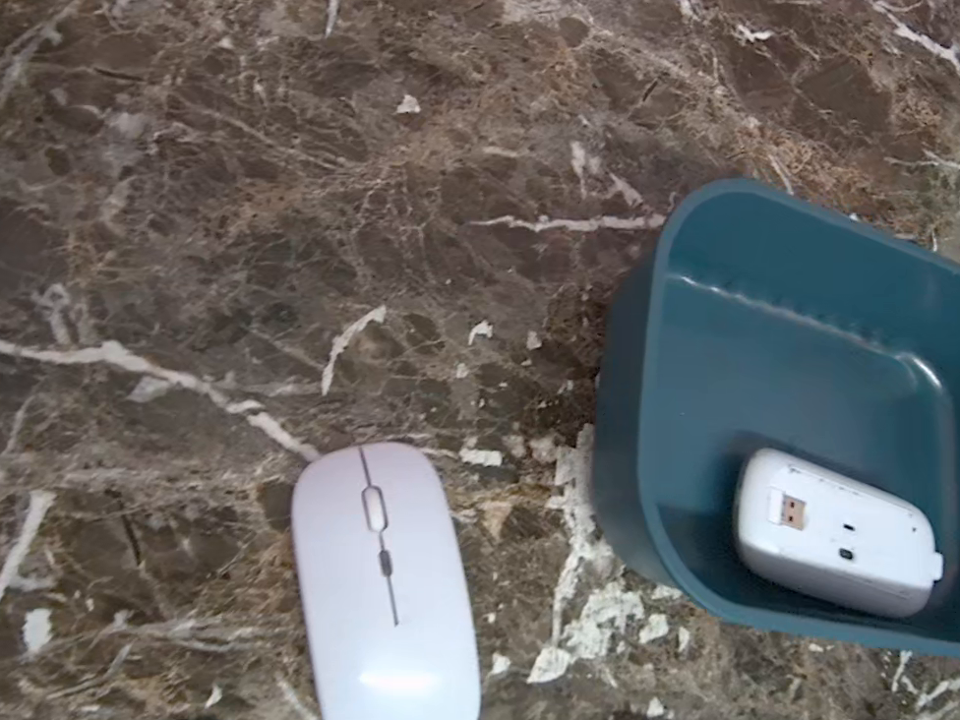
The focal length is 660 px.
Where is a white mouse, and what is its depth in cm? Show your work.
Position in the image: (376, 538)
Edges: (306, 626), (468, 599)
Size in pixels = √((468 − 306)² + (626 − 599)²) = 164 px
Actual size ≈ 5.6 cm
Distance = focal length × actual size / size in pixels = 660 × 5.6 / 164 = 22.5 cm
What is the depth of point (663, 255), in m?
0.249
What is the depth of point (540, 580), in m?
0.276
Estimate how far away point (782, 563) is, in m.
0.289
